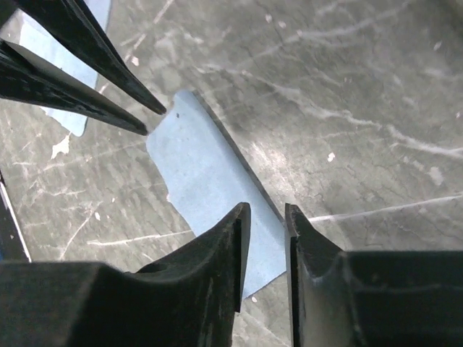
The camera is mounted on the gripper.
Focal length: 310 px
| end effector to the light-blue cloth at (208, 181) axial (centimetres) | 5.3 |
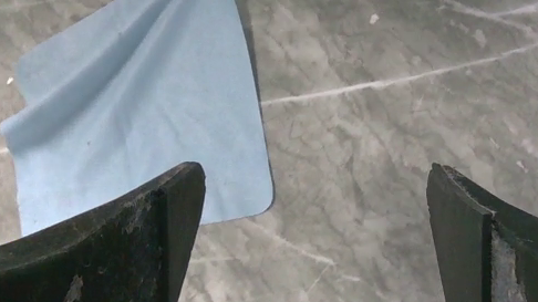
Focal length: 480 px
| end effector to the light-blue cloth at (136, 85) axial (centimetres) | 9.4 |
